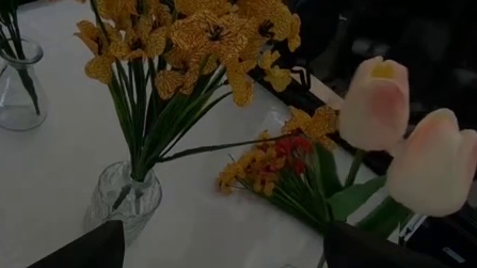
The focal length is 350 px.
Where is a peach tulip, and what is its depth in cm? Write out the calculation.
Pixel: (431, 171)
Edges: (412, 208), (458, 130)
Span in the image = √((458 - 412)² + (208 - 130)²) = 91 px
Physical span ≈ 4.3 cm
Depth = focal length × physical span / span in the image = 350 × 4.3 / 91 = 16.5 cm
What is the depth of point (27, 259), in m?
0.338
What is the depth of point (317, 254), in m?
0.505
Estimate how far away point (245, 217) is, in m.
0.489
